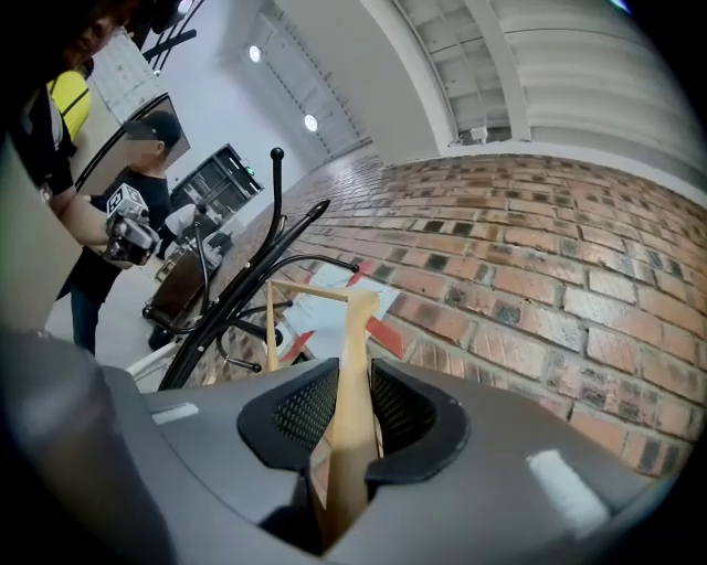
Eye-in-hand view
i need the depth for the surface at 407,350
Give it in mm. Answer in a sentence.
Relative to the camera, the surface at 407,350 sits at a depth of 252 millimeters.
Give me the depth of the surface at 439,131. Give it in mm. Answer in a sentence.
The surface at 439,131 sits 663 millimeters from the camera.
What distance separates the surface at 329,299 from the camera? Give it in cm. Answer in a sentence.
The distance between the lens and the surface at 329,299 is 42.0 centimeters.
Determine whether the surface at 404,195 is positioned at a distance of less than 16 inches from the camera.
no
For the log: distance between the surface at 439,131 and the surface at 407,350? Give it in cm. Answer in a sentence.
The distance from the surface at 439,131 to the surface at 407,350 is 105.2 centimeters.
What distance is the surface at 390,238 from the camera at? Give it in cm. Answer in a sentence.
The range from the camera to the surface at 390,238 is 46.3 centimeters.
